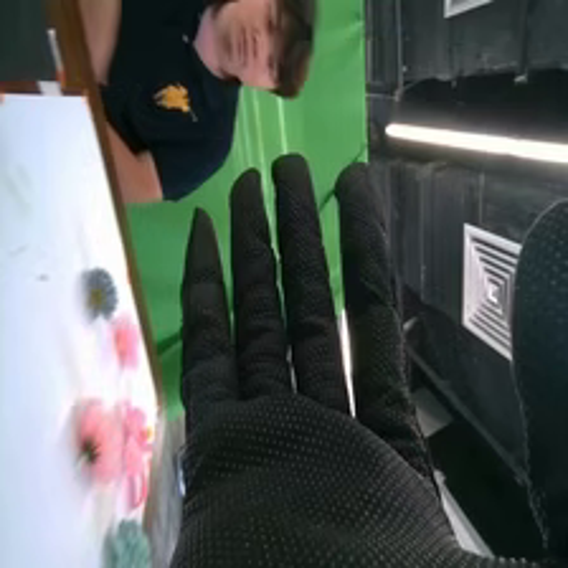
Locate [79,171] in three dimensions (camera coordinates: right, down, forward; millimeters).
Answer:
(-238, -72, 327)

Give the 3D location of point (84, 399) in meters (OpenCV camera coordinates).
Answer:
(-0.194, 0.063, 0.273)

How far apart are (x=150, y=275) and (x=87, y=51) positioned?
90.6 centimetres

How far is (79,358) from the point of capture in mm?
274

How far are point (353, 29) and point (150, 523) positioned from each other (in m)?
1.41

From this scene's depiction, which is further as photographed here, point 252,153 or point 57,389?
point 252,153

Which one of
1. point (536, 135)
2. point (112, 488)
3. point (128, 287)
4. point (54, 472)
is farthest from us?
point (536, 135)

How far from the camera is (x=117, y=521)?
0.30 m

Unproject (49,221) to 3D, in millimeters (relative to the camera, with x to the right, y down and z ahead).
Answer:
(-215, -31, 257)

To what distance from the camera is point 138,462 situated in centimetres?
34.1

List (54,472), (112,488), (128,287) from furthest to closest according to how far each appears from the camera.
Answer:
1. (128,287)
2. (112,488)
3. (54,472)

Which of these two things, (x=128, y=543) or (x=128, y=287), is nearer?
(x=128, y=543)

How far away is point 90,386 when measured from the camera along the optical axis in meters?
0.28

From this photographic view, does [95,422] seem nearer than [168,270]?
Yes

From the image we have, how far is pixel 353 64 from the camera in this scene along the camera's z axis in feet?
4.55

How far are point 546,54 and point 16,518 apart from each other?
1839 mm

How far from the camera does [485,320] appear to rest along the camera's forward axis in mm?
1509

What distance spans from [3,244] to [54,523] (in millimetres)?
121

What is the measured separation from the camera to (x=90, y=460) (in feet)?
0.87

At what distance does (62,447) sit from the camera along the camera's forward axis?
0.766ft

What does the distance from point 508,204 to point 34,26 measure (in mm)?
1691

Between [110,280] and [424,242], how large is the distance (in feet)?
5.93

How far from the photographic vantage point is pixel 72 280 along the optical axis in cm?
28.1
